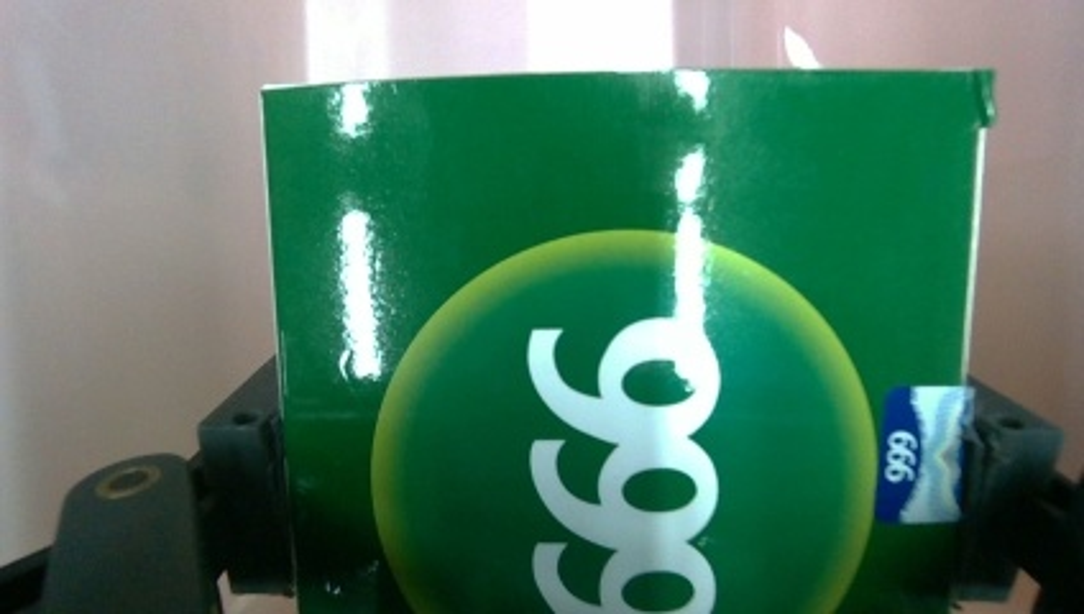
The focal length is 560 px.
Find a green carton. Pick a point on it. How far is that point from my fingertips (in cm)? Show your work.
Where the fingertips would meet: at (585, 339), depth: about 11.2 cm
Green carton: at (622, 272), depth: about 6.2 cm
Forward = object depth - fingertip depth = 6.2 - 11.2 = -5.0 cm
Right of the fingertips: about 0.0 cm
Down from the fingertips: about -1.0 cm
Total distance = sqrt(forward^2 + right^2 + down^2) = sqrt((-5.0)^2 + 0.0^2 + (-1.0)^2) = 5.1 cm
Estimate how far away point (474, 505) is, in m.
0.067
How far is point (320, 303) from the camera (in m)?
0.065
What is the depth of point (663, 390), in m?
0.064
